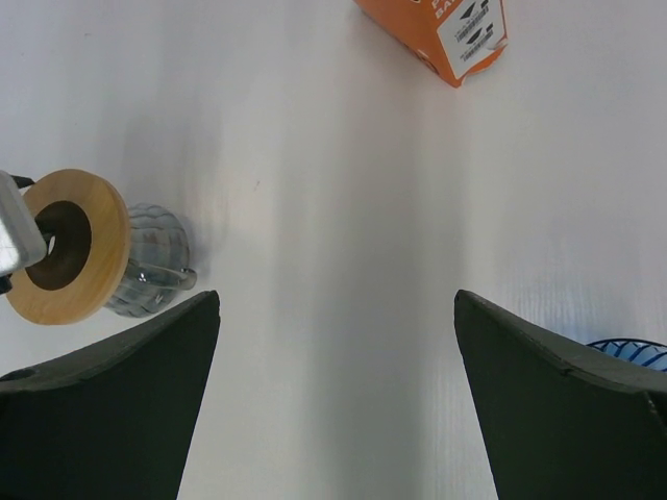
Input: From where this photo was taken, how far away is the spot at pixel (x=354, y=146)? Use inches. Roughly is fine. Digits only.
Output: 14
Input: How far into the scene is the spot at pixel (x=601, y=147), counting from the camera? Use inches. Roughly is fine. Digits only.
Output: 12
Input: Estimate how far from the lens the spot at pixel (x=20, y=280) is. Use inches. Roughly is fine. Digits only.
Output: 12
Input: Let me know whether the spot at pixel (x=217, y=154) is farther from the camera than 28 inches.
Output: Nope
